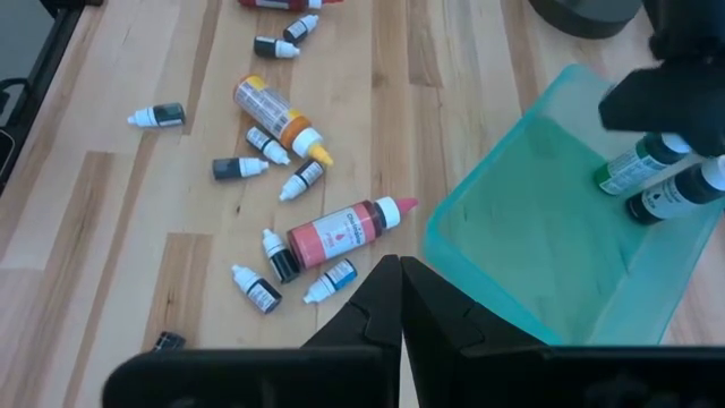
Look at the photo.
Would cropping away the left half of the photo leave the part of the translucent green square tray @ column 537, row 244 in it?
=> Yes
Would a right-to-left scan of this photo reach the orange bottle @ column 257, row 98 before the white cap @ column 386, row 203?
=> No
